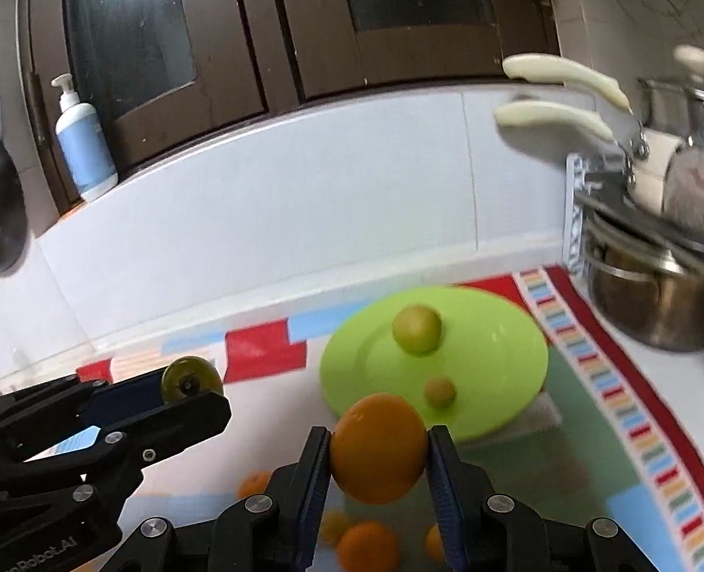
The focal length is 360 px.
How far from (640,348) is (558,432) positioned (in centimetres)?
15.6

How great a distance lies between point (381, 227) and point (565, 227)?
0.253 meters

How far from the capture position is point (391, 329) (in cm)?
38.9

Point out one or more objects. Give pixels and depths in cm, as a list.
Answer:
- plate [501, 358]: 31.3 cm

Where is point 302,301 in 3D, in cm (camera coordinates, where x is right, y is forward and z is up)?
(-6.0, 43.5, -1.8)

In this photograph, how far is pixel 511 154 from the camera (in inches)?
14.86

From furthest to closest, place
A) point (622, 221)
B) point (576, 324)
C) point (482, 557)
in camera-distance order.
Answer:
1. point (576, 324)
2. point (622, 221)
3. point (482, 557)

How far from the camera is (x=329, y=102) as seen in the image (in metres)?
0.392

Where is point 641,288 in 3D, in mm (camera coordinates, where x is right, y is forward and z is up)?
(277, 264, 9)

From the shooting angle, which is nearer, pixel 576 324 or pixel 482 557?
pixel 482 557

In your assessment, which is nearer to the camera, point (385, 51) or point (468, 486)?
point (468, 486)

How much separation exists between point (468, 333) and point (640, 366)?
19.0 centimetres

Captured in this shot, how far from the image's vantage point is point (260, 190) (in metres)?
0.384

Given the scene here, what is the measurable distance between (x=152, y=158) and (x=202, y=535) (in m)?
0.478

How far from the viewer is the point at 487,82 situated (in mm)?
385

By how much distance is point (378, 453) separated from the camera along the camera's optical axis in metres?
0.096

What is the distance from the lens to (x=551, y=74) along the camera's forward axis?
264mm

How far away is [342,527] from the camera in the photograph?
19.4 centimetres
